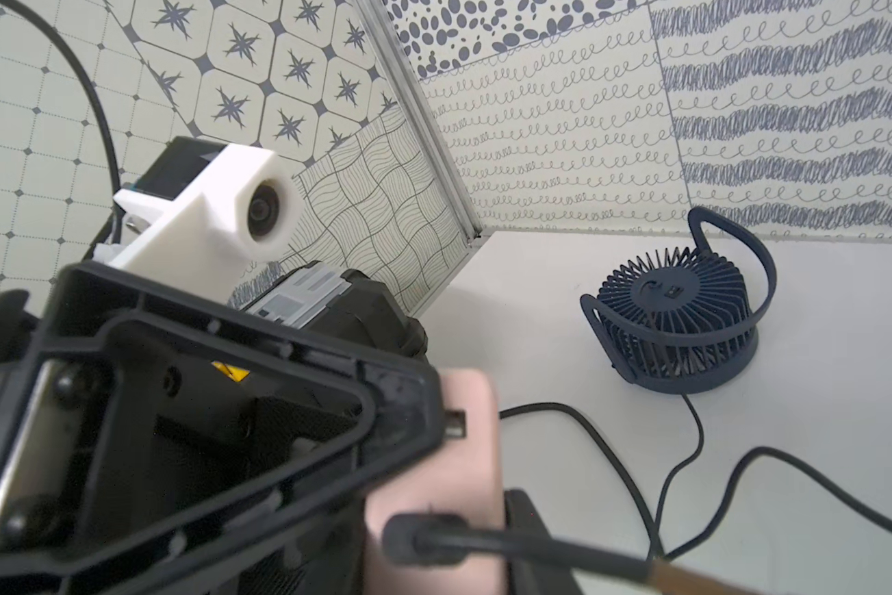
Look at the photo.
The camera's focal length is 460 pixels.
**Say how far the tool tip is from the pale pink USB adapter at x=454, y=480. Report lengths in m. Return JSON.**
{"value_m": 0.010}

